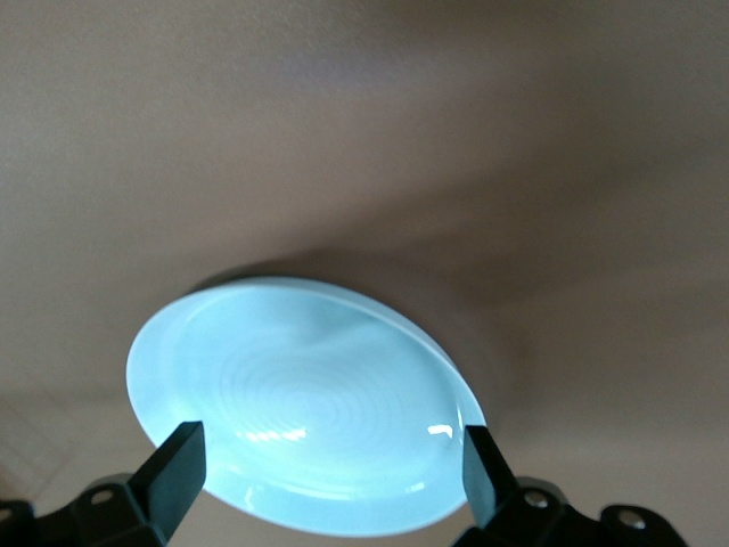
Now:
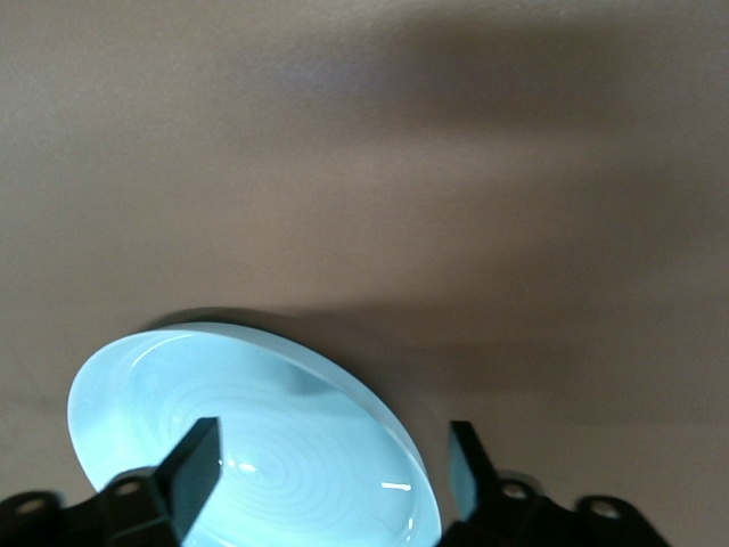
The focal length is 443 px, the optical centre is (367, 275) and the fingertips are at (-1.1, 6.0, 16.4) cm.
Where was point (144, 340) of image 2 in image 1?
[179, 312]
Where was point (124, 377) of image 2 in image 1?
[171, 352]
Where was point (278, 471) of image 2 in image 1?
[328, 410]
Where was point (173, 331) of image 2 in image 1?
[202, 296]
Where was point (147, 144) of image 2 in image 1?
[147, 121]
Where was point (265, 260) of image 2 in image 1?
[277, 208]
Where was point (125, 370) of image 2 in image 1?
[171, 345]
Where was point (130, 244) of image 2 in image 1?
[151, 223]
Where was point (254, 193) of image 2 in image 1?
[255, 147]
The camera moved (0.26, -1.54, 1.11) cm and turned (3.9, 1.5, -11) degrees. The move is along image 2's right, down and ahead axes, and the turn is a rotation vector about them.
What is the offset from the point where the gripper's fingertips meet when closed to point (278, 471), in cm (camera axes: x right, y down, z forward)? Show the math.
Match in image 1: (328, 410)
Lens distortion: small
Corrected for the turn = (328, 410) rotated by (-3.9, -1.5, 11) degrees = (287, 433)
Disparity in y = 433 - 471 = -38 px
Pixels from centre = 433 - 275 = 158 px
Depth = (focal length × move down - pixels from centre × move ahead) / disparity = (443 × (-1.54) - 158 × 1.11) / (-38) = (-682.22 - 175.38) / (-38) = -857.6 / (-38) = 22.6 cm
Right of the camera = (x - centre x) × depth / focal length = (278 - 367) × 22.6 / 443 = -4.5 cm
Down from the camera = (y - centre y) × depth / focal length = (471 - 275) × 22.6 / 443 = 10.0 cm
From the fingertips = (right, down, depth) - fingertips = (-4.5, 10.0, 22.6) - (-1.1, 6.0, 16.4) = (-3.4, 4.0, 6.2) cm
Between the fingers? no
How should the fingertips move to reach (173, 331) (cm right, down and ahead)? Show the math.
Match in image 1: (202, 296)
Lens distortion: small
Corrected for the turn = (202, 296) rotated by (-3.9, -1.5, 11) degrees = (184, 293)
Disparity in y = 293 - 331 = -38 px
Pixels from centre = 293 - 275 = 18 px
Depth = (focal length × move down - pixels from centre × move ahead) / disparity = (443 × (-1.54) - 18 × 1.11) / (-38) = (-682.22 - 19.98) / (-38) = -702.2 / (-38) = 18.5 cm
Right of the camera = (x - centre x) × depth / focal length = (173 - 367) × 18.5 / 443 = -8.1 cm
Down from the camera = (y - centre y) × depth / focal length = (331 - 275) × 18.5 / 443 = 2.3 cm
From the fingertips = (right, down, depth) - fingertips = (-8.1, 2.3, 18.5) - (-1.1, 6.0, 16.4) = (-7.0, -3.7, 2.1) cm
Between the fingers? no
